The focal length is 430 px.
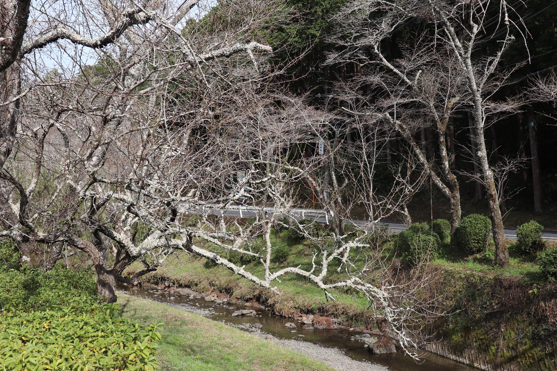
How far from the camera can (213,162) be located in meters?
6.56

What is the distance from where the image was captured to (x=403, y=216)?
21790 mm

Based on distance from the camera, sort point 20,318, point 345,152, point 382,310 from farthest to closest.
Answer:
point 345,152 → point 382,310 → point 20,318

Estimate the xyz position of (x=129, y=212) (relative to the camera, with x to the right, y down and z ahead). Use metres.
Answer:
(-2.02, 0.36, 5.86)

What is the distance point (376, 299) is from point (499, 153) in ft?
58.1

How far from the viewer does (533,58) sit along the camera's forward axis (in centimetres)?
1664

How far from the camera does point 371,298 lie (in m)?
5.31

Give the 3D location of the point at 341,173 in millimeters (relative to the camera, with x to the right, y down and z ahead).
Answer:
(2228, -417, 15186)

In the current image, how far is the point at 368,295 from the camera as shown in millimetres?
5556

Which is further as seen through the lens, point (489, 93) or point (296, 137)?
point (489, 93)

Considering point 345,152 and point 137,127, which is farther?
point 345,152

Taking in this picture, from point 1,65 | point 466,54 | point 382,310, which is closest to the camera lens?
point 1,65

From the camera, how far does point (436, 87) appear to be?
47.4ft

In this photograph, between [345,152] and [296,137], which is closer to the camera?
[296,137]

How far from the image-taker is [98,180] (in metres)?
5.46

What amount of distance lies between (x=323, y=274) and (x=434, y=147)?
855 inches

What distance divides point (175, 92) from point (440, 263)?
1144 cm

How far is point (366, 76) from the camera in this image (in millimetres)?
17266

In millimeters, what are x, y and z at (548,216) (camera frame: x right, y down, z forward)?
(11705, 1348, 18654)

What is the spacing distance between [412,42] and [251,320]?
14138 mm

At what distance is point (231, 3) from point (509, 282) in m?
10.0

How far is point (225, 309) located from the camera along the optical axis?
53.6 feet

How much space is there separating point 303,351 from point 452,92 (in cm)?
1009
